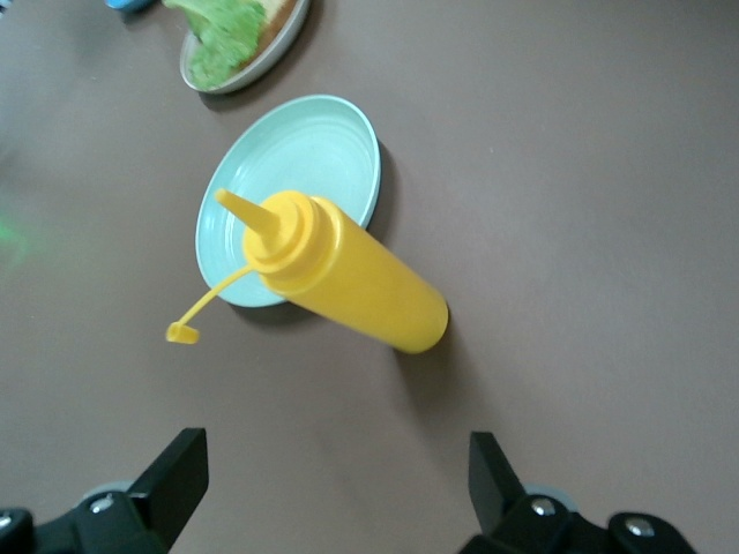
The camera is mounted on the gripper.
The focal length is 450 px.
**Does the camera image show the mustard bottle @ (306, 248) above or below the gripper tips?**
The mustard bottle @ (306, 248) appears above the gripper tips in the camera image.

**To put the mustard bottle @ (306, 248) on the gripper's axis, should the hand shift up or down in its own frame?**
It's up.

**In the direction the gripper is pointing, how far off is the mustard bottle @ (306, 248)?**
The mustard bottle @ (306, 248) is 1.8 centimetres ahead.

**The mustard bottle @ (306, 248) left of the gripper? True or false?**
True

